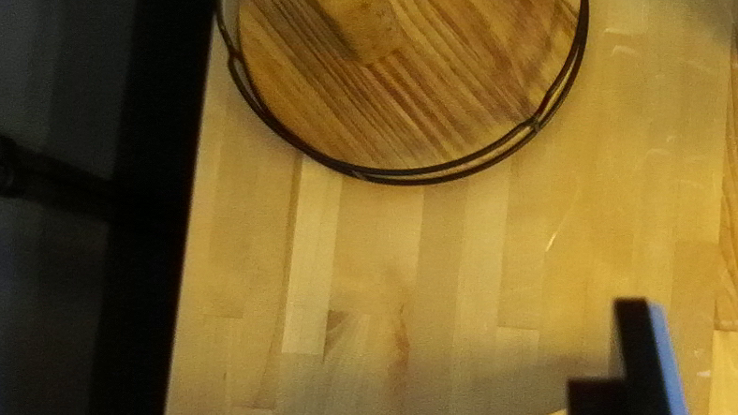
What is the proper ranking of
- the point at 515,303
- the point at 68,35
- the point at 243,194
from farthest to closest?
the point at 68,35
the point at 243,194
the point at 515,303

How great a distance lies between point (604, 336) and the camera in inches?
24.54

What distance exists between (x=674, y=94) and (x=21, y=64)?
0.49 metres

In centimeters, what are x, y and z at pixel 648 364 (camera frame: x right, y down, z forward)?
(3.6, 2.0, 12.1)

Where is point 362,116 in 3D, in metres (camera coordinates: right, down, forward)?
(-0.002, -0.059, 0.655)

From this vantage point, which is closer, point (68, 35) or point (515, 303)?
point (515, 303)

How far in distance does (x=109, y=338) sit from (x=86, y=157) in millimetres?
157

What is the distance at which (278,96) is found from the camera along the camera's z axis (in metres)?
0.67

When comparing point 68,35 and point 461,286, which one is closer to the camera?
point 461,286

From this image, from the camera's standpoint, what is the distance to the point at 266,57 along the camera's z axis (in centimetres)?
67.7

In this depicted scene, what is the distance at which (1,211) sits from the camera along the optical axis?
0.77m

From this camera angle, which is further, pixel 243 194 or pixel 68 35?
pixel 68 35

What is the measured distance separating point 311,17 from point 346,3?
4.35 inches

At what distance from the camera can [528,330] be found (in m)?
0.63

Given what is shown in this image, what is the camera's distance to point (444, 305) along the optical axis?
2.128ft

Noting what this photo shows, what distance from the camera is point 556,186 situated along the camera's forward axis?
0.65 meters

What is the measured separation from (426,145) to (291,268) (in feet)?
0.41

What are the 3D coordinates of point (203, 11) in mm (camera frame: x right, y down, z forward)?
(-155, -189, 1009)

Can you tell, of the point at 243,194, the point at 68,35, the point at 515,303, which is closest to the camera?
the point at 515,303

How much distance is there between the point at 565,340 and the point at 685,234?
10.5cm

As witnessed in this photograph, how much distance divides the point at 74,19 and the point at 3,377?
29.6cm

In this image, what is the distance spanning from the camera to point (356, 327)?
65.8 cm

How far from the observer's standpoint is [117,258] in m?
0.92
